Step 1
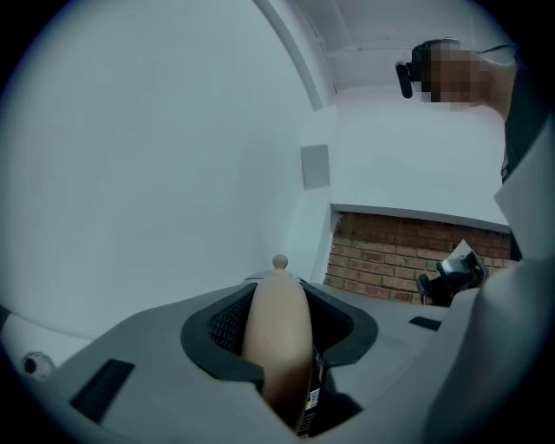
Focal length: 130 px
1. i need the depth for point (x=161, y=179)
~190mm
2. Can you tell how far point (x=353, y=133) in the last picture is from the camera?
~766mm
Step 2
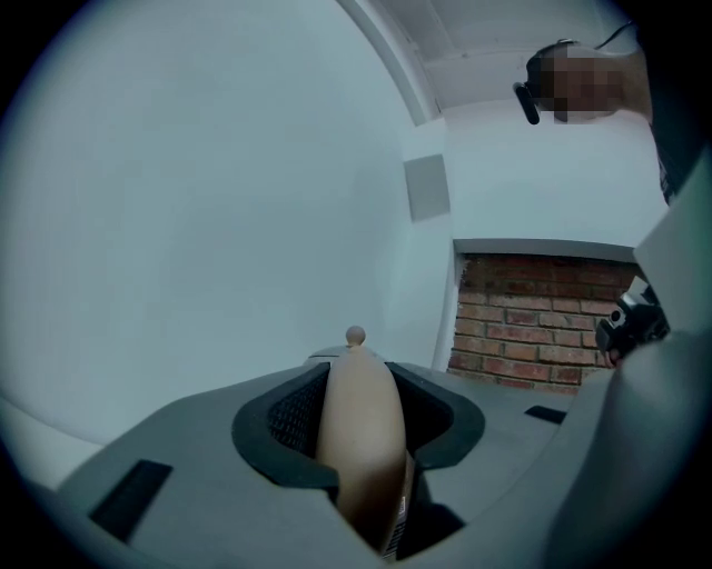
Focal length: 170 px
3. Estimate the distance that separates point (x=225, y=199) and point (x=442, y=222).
~602mm
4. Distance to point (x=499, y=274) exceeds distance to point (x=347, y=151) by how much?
~223mm
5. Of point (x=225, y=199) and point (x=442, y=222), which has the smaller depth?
point (x=225, y=199)
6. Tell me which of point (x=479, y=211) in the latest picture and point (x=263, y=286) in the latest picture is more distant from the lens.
point (x=479, y=211) in the latest picture
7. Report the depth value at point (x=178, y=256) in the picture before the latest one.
~229mm
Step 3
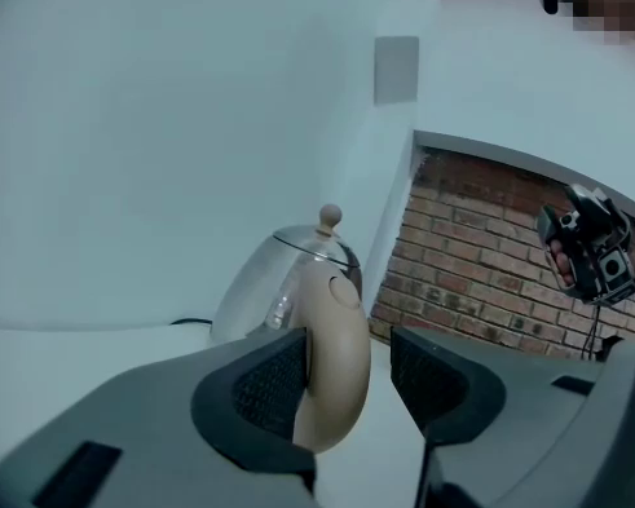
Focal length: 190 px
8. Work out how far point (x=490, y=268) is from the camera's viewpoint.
~491mm
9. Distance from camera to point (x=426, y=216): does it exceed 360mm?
yep
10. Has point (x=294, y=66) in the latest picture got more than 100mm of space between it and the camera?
yep
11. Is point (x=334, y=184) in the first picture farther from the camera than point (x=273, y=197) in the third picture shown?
yep
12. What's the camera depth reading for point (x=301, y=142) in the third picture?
~362mm
